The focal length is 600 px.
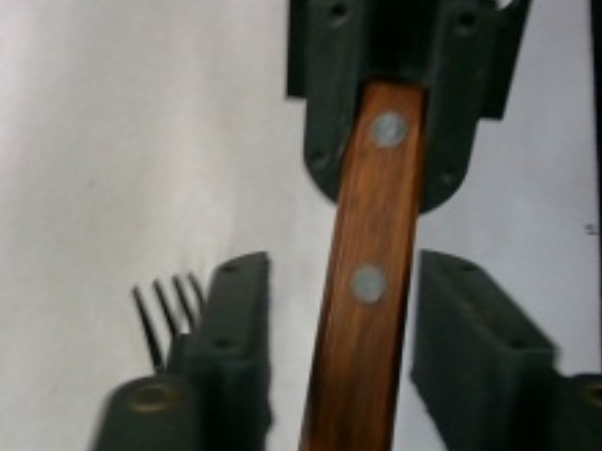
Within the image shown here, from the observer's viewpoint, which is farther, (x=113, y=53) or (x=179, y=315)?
(x=113, y=53)

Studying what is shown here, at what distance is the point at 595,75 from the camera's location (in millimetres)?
178

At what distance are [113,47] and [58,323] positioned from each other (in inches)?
3.35

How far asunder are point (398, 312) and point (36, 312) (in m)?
0.122

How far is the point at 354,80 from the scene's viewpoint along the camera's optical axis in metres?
0.088

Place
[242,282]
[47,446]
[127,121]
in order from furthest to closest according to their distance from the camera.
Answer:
[127,121] > [47,446] > [242,282]

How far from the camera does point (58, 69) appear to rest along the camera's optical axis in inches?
7.26

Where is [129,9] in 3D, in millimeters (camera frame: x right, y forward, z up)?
(-53, 187, 67)

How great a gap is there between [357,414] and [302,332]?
73 mm

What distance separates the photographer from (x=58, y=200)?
0.174 meters

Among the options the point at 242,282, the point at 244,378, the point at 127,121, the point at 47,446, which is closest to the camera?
the point at 244,378

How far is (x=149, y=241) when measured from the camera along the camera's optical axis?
0.168 meters

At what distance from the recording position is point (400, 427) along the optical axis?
0.490ft

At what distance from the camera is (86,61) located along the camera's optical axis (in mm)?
184

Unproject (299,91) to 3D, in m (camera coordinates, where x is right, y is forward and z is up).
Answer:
(0.000, 0.112, 0.025)

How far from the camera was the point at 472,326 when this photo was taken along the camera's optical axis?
7.6 cm

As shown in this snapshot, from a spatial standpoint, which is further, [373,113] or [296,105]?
[296,105]

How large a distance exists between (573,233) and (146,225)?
116mm

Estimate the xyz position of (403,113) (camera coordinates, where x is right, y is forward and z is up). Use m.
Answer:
(0.015, 0.090, 0.017)

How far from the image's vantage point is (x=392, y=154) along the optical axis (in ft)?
0.293

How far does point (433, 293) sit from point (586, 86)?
110 mm

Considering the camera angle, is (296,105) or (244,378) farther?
(296,105)

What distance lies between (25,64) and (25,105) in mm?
14
